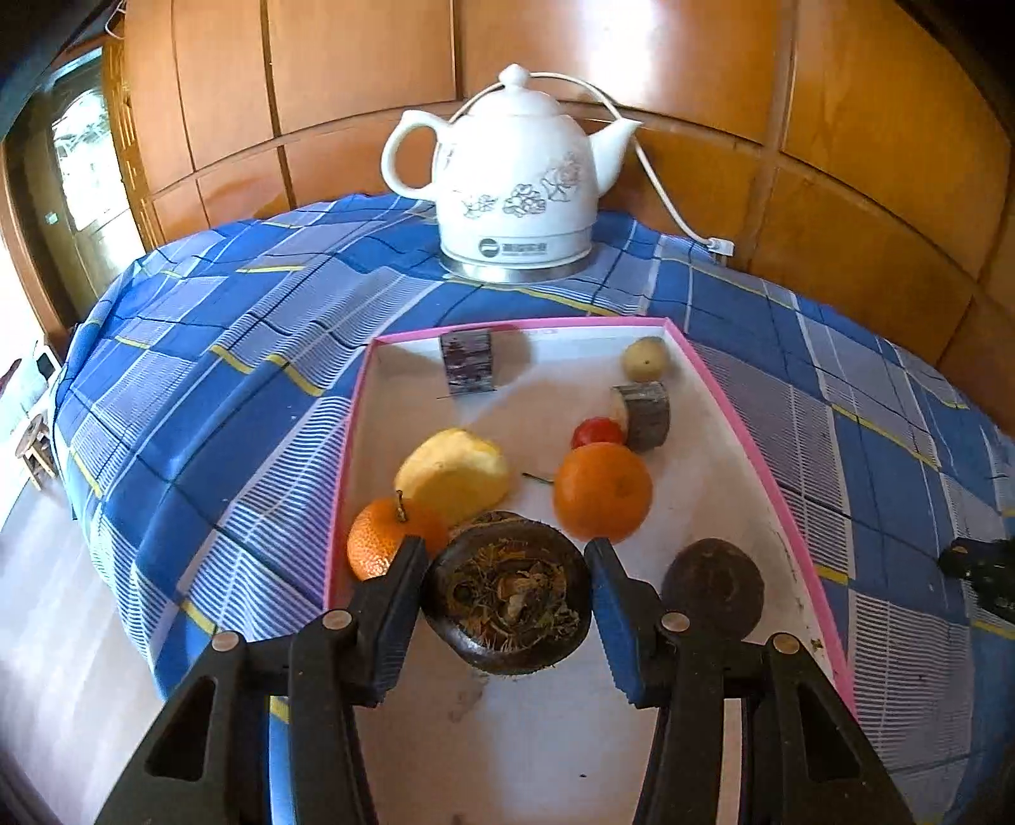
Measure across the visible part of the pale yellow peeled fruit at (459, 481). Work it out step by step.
Actual size ≈ 4.4 cm
Opposite edges: (414, 449), (495, 506)
Size in pixels = sqrt((495 - 414)^2 + (506 - 449)^2) = 99 px
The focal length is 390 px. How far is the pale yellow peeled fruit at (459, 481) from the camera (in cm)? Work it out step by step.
Depth = focal length * actual size / size in pixels = 390 * 4.4 / 99 = 17.3 cm
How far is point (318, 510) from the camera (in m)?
0.164
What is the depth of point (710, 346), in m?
0.260
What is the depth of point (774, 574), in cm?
13.9
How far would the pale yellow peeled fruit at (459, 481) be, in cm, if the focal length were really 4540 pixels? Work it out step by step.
Depth = focal length * actual size / size in pixels = 4540 * 4.4 / 99 = 201.8 cm
